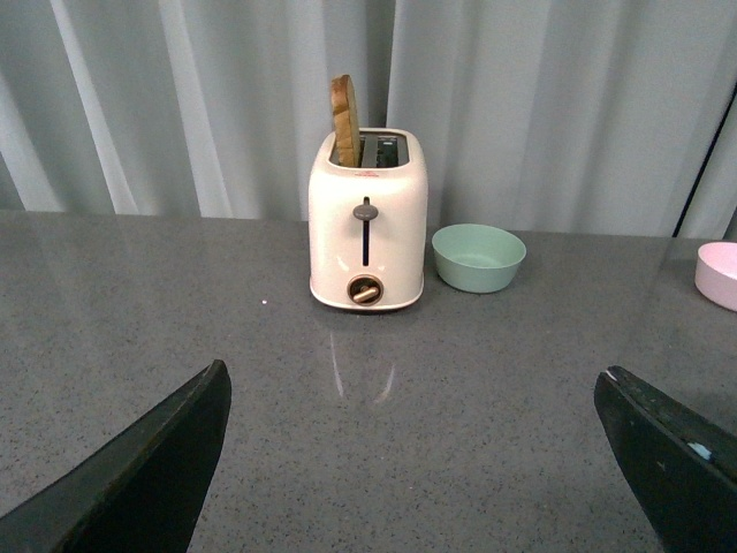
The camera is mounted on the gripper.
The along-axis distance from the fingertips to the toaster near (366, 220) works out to 0.347 m.
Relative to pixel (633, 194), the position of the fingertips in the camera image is lower.
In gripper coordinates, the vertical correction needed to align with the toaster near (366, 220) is 0.105 m down.
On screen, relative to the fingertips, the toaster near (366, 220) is higher.
